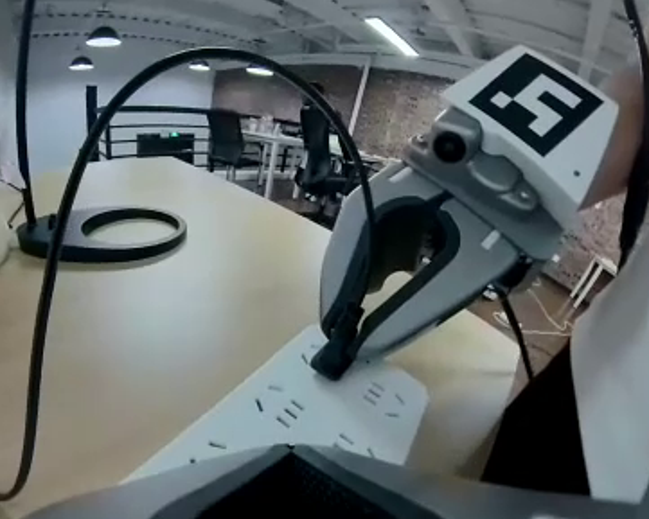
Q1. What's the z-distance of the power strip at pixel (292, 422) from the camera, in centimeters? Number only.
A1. 11.1

